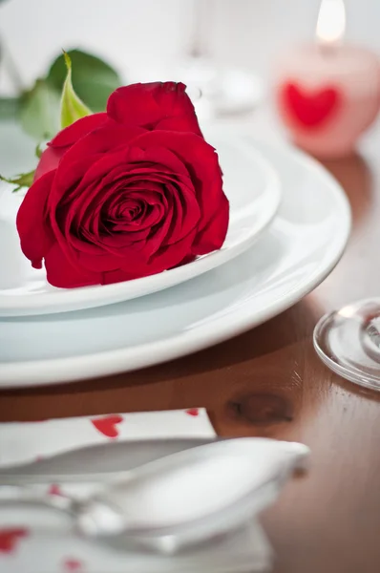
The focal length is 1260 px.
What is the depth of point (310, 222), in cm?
56.6
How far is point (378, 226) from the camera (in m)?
0.629
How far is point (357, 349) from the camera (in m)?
0.486
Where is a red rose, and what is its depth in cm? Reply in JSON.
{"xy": [124, 191], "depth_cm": 46.5}
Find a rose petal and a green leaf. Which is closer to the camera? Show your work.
Rose petal: at (194, 164), depth ≈ 47.2 cm
Green leaf: at (71, 99), depth ≈ 52.4 cm
Compare the depths: 47.2 < 52.4
Answer: rose petal
